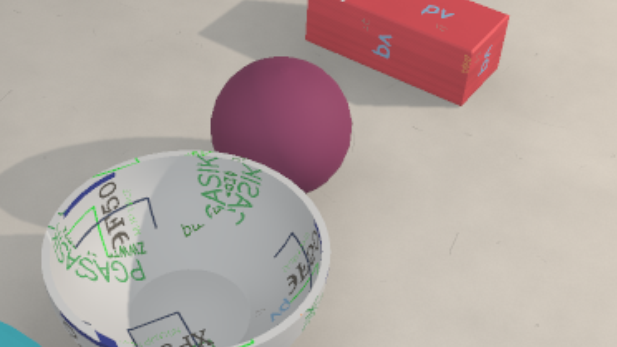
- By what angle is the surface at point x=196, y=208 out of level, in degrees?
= 54
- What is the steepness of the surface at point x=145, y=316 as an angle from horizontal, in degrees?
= 0
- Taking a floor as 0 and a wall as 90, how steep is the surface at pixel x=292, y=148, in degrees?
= 67
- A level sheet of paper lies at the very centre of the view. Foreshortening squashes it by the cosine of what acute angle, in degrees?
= 48
